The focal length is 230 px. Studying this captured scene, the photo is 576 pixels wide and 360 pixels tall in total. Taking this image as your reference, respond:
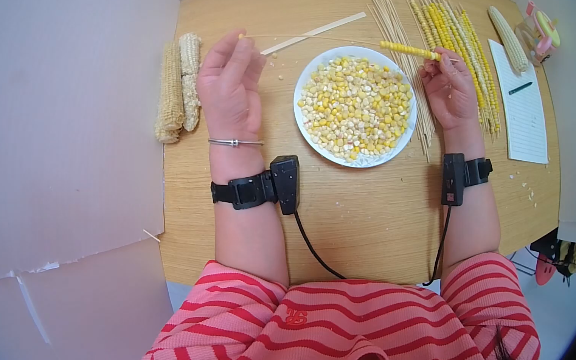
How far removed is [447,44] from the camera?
0.291 metres

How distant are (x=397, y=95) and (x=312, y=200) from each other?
0.199 meters

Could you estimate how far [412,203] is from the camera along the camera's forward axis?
326 mm

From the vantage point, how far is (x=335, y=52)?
1.016ft

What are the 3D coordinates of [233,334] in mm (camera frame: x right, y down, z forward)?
(-46, 144, 177)

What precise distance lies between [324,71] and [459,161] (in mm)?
232

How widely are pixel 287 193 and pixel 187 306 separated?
18.0 centimetres

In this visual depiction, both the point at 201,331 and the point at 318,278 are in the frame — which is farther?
the point at 318,278

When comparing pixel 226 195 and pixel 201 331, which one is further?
pixel 226 195

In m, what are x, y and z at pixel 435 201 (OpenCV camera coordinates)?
(0.237, 0.040, 0.319)

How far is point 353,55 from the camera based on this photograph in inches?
12.22

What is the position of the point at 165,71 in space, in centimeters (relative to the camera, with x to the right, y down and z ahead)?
(-20.3, -17.8, 31.8)

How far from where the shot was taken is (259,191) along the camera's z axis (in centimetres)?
27.2

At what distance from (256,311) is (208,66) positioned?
0.899 feet

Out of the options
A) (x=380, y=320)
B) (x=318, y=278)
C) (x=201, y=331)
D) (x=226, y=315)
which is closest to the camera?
(x=201, y=331)

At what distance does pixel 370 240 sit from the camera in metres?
0.335

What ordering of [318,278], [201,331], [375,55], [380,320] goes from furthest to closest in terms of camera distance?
1. [318,278]
2. [375,55]
3. [380,320]
4. [201,331]

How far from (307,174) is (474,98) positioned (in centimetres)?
27.8

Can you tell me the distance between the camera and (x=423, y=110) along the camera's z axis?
31.6 centimetres

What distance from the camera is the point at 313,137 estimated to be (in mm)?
314

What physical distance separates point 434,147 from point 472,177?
0.086 metres

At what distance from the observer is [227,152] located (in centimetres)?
25.0

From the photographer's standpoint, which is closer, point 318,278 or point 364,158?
point 364,158
